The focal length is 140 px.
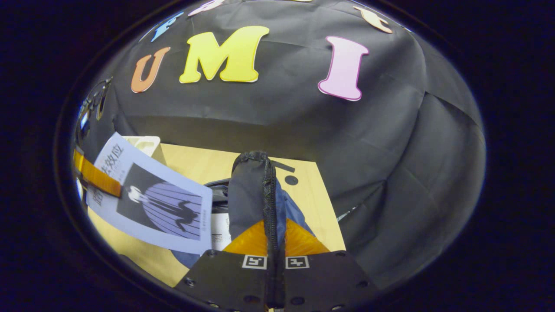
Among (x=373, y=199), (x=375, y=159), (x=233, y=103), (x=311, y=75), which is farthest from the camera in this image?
(x=373, y=199)

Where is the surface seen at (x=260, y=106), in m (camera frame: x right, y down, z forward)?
(-0.051, -0.261, 0.475)

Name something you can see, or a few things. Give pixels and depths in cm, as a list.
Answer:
- dark blue schoolbag [291,210]: 39.2 cm

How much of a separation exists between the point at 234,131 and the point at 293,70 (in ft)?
1.15

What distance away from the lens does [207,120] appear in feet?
1.70

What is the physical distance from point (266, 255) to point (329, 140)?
0.58 m

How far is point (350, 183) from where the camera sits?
0.68m

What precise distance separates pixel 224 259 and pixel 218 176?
1.632ft

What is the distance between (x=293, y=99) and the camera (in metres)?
0.45

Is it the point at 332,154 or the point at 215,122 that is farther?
the point at 332,154

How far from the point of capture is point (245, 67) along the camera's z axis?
0.38 m

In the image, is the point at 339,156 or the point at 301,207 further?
the point at 339,156

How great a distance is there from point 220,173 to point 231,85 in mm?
393

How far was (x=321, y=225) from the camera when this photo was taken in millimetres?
406

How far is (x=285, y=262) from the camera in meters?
0.06

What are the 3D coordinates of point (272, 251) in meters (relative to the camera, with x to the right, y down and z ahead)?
(-0.001, 0.064, 0.083)

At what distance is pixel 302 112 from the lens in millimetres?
479

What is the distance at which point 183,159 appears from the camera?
558 mm
